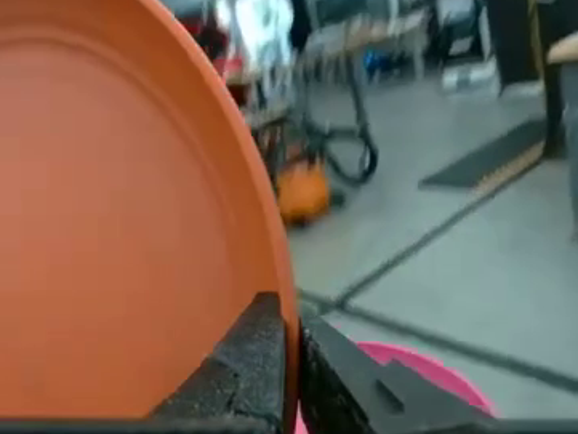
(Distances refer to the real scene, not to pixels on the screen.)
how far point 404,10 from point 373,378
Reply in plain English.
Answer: Best guess: 505 cm.
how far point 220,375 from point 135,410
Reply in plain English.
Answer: Best guess: 8 cm.
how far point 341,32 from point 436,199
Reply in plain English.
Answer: Best guess: 149 cm.
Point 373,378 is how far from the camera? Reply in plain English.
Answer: Close to 7 cm.
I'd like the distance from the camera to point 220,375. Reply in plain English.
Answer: Close to 7 cm.
